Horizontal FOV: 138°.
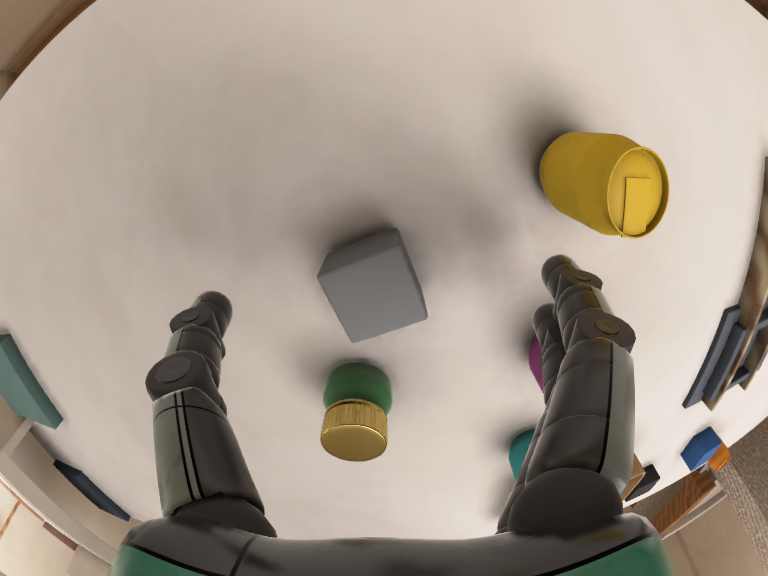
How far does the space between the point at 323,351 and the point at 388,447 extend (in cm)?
10.8

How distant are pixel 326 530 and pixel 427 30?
1.635 ft

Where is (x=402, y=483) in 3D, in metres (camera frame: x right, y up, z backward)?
(0.018, -0.187, -0.265)

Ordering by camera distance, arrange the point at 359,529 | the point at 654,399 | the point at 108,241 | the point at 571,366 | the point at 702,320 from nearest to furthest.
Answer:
the point at 571,366, the point at 108,241, the point at 702,320, the point at 654,399, the point at 359,529

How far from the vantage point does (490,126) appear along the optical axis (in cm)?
13.5

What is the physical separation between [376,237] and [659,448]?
46.9cm

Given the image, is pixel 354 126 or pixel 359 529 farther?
pixel 359 529

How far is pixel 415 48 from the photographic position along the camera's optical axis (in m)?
0.12

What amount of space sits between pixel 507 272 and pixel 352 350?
10.3cm

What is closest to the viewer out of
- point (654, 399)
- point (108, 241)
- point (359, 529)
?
point (108, 241)

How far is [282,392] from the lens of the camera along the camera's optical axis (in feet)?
0.69

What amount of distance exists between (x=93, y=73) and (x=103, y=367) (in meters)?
0.25

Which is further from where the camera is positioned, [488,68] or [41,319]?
[41,319]

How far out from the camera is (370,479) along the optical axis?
0.26 metres

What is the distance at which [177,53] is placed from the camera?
0.11m

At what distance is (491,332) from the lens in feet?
0.61

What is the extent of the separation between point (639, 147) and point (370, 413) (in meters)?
0.17

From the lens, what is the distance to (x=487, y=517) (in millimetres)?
315

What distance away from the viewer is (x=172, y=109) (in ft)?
0.42

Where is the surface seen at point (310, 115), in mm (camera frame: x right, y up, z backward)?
(-35, 82, -134)

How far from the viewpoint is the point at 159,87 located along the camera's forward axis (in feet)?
0.40

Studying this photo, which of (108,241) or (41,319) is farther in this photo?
(41,319)

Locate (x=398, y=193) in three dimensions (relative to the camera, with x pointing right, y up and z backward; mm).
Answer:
(7, 46, -151)
